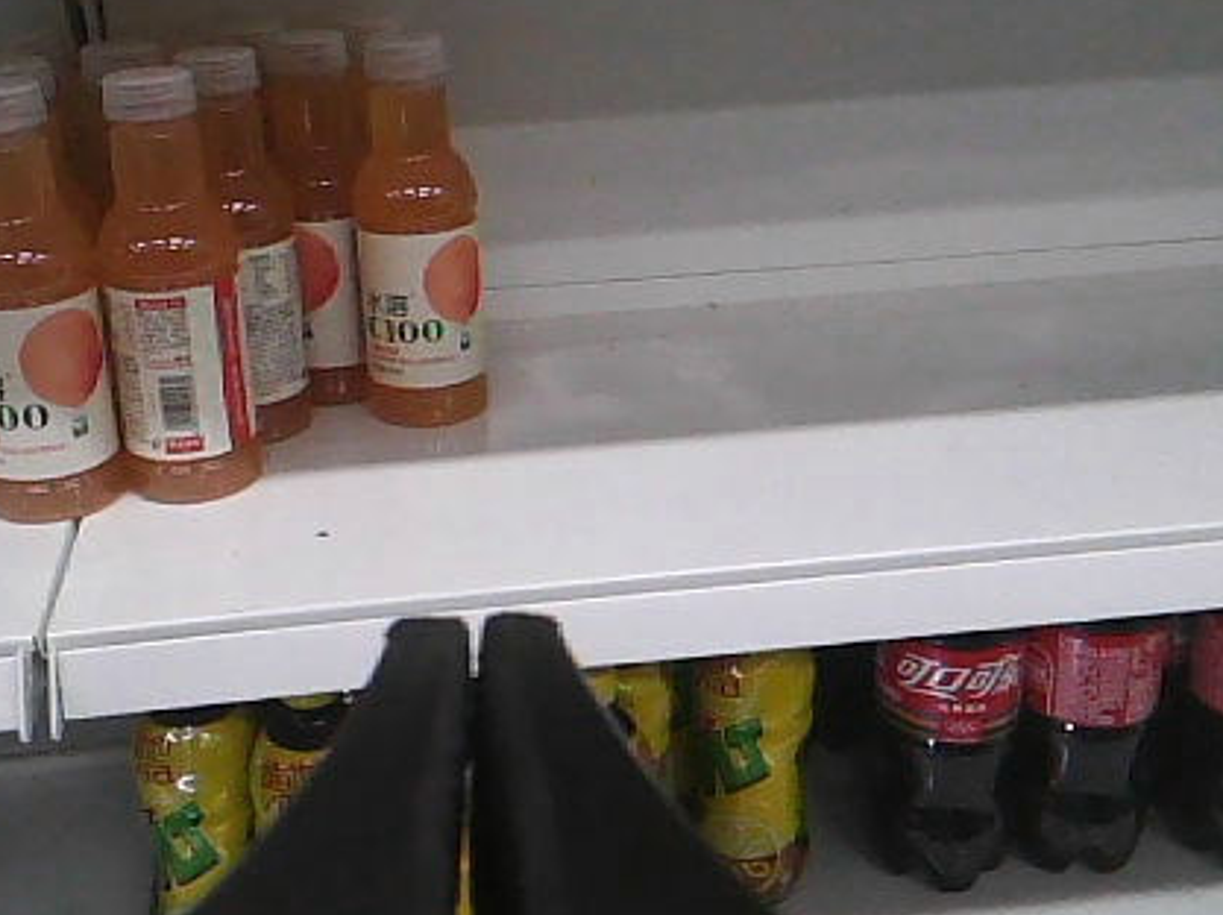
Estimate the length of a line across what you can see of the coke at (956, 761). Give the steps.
Real size ≈ 6.1 cm
Opposite edges: (884, 761), (998, 761)
Apparent size = 998 − 884 = 114 px
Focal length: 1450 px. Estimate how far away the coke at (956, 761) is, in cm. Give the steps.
Depth = focal length × real size / apparent size = 1450 × 6.1 / 114 = 77.6 cm
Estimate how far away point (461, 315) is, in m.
0.75
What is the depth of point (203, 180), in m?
0.66
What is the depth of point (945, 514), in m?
0.65
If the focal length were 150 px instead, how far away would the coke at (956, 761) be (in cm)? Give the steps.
Depth = focal length × real size / apparent size = 150 × 6.1 / 114 = 8.0 cm
